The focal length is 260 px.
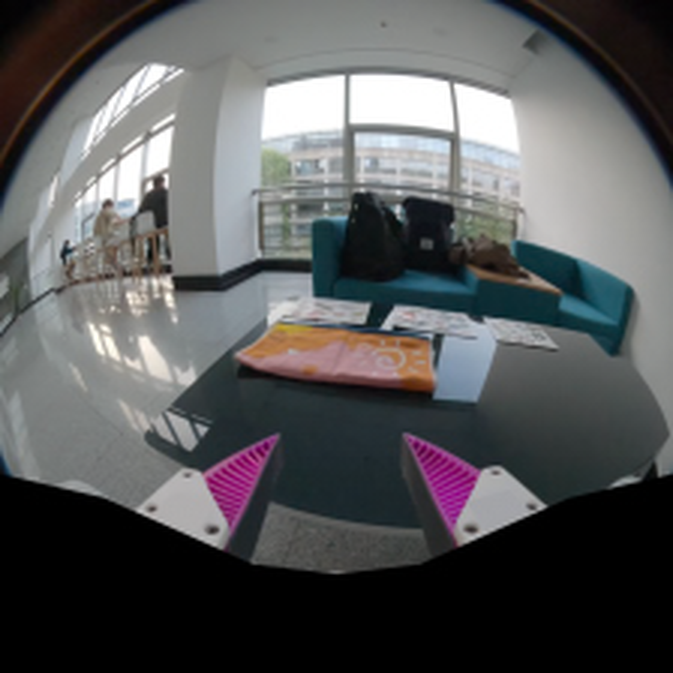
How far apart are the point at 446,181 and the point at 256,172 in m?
2.320

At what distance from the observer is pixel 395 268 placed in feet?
3.657

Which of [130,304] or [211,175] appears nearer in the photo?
[211,175]

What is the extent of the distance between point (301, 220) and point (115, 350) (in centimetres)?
253.4

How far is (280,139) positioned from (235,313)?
8.086 ft

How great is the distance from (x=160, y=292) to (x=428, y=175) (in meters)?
3.427

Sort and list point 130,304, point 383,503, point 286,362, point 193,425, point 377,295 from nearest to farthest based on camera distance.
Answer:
point 383,503 < point 193,425 < point 286,362 < point 377,295 < point 130,304

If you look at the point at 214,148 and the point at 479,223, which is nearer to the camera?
the point at 214,148

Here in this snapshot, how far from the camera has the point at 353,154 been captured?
259.4 cm

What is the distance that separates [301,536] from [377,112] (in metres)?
3.685

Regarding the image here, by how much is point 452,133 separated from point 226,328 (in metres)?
3.160

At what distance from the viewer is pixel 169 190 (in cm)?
223.5

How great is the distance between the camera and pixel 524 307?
0.912 m

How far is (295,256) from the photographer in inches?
124.00

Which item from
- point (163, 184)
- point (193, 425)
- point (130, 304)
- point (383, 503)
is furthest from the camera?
point (163, 184)

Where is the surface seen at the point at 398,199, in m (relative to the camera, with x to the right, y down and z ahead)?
(0.698, -1.556, 2.674)

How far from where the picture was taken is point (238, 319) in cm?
184.9

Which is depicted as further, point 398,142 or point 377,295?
point 398,142

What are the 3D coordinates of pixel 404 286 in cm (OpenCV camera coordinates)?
(27.4, -19.9, 104.1)

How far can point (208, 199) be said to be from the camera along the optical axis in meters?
2.220

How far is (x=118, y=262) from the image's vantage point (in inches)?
127.24

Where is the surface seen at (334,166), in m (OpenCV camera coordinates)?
(-0.025, -2.033, 2.698)

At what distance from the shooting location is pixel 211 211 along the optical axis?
2273mm
